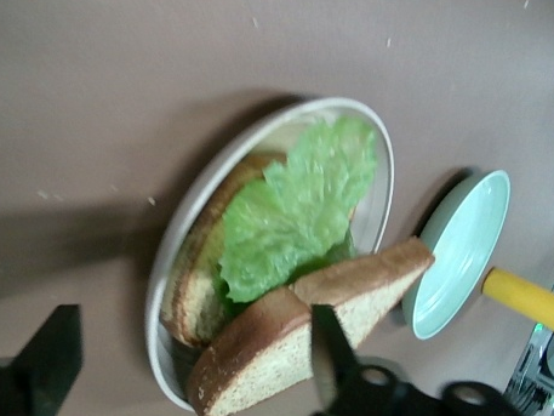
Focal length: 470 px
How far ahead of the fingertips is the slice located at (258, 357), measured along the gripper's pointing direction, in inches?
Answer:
The slice located at (258, 357) is 2 in ahead.
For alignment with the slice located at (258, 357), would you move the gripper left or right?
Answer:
It's right for the slice located at (258, 357).
